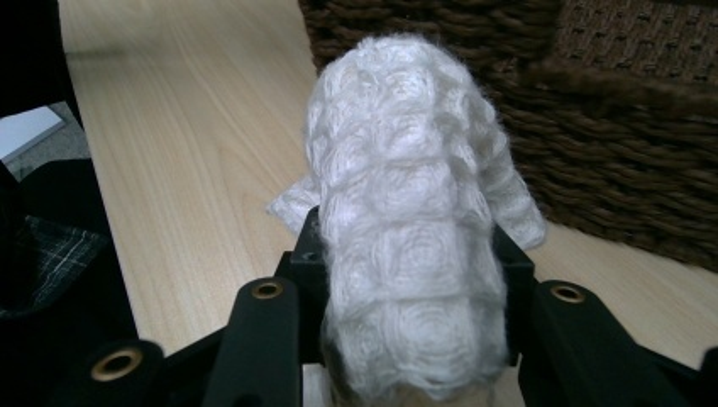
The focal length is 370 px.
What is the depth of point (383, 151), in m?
0.07
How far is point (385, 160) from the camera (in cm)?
6.9
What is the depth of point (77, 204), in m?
0.28
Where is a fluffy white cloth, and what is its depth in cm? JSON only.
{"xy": [412, 183], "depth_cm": 6.5}
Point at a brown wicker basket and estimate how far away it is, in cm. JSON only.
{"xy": [637, 148], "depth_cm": 12.6}
